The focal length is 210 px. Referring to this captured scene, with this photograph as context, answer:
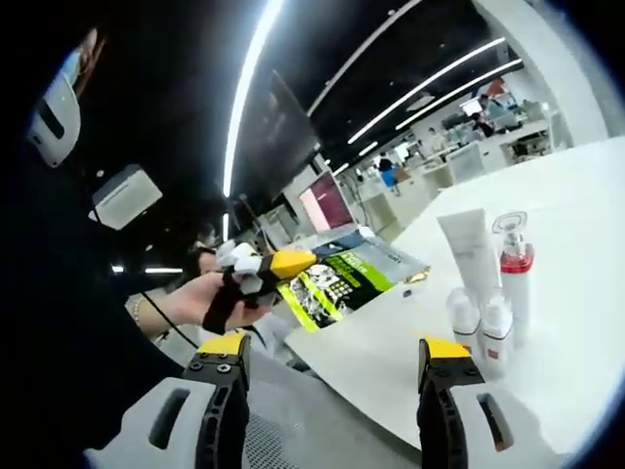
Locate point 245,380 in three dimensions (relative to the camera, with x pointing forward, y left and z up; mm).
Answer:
(75, 37, -63)

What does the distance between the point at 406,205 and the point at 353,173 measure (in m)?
2.907

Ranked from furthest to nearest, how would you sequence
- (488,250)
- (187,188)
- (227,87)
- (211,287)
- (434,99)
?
(434,99) → (187,188) → (227,87) → (211,287) → (488,250)

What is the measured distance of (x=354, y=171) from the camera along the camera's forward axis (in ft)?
17.699

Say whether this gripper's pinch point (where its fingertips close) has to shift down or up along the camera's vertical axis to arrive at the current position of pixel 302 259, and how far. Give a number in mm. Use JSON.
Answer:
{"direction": "up", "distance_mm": 39}

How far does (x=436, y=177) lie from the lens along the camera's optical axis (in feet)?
7.429

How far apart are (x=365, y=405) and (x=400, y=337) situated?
14.1cm

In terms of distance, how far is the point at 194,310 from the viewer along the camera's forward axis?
0.229 meters

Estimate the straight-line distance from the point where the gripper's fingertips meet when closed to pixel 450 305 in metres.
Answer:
0.120

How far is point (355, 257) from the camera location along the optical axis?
226mm

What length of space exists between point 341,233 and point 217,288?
1.958ft

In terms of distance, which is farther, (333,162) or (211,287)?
(333,162)

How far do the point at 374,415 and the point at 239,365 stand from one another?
240 mm

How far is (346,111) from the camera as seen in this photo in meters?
3.774

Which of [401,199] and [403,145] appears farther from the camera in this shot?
[403,145]

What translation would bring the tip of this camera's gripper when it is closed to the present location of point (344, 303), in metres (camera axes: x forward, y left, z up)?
(0.051, -0.005, 0.003)

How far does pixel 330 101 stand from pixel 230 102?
6.399 feet

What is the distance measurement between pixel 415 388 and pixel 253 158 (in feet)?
3.774

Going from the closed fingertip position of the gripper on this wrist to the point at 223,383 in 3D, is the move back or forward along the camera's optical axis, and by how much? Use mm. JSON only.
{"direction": "back", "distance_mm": 70}

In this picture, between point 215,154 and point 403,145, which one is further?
point 403,145

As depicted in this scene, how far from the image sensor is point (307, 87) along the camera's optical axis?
2563mm

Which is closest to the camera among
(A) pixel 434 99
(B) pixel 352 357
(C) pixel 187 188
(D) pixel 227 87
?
(B) pixel 352 357

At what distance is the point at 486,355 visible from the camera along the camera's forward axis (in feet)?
0.471

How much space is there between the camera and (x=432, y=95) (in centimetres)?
405.2

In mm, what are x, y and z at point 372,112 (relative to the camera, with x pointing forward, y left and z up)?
(4274, -1165, 3267)

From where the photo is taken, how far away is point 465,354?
0.243 feet

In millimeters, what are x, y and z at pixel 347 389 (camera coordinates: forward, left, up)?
(274, -35, -236)
